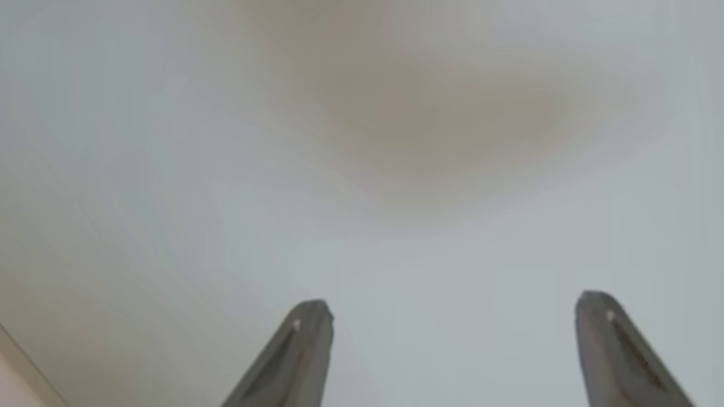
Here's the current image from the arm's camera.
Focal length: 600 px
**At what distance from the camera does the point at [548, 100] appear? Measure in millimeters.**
Approx. 231 millimeters.

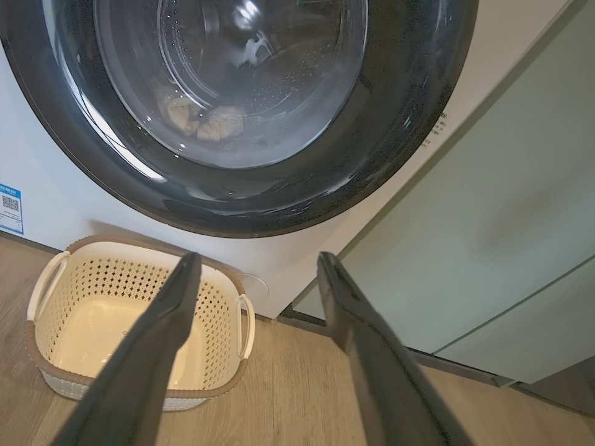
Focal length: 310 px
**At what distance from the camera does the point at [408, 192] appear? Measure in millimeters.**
Approx. 463 millimeters.

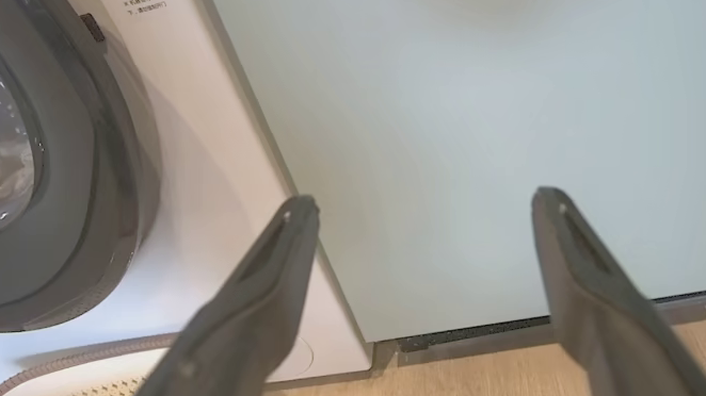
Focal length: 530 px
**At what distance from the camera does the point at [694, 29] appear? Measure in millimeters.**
Approx. 345 millimeters.

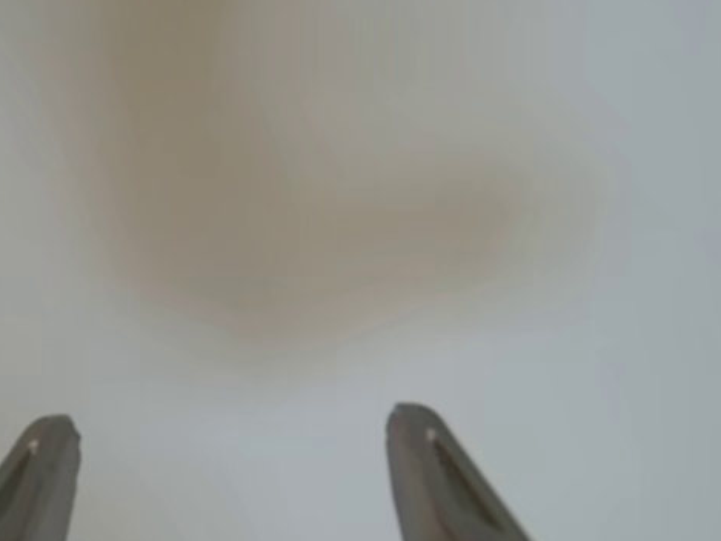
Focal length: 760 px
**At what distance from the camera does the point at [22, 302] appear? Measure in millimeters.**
Approx. 197 millimeters.

